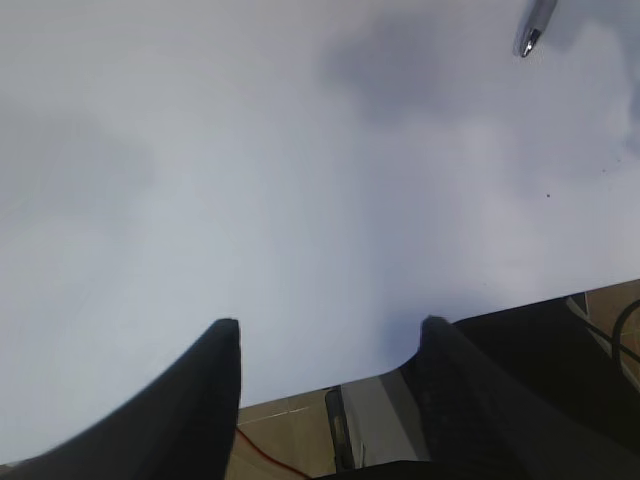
**Question:** Find the distance between the pen and the camera. A rough figure will do. Reply in plain English.
**Answer:** From the lens, the pen is about 31 cm away.

**Question:** If I want the jaws centered on the pen vertically in the wrist view, how far up or down do I go? A rough figure will do. Reply in plain English.
**Answer:** In the eye-in-hand camera, the up/down gap between the gripper's aim and the pen is 8 cm up.

**Question:** Sideways distance, fingertips to the pen? A rough figure will do. Reply in plain English.
**Answer:** The lateral shift required before the jaws line up with the pen is 13 cm to the right.

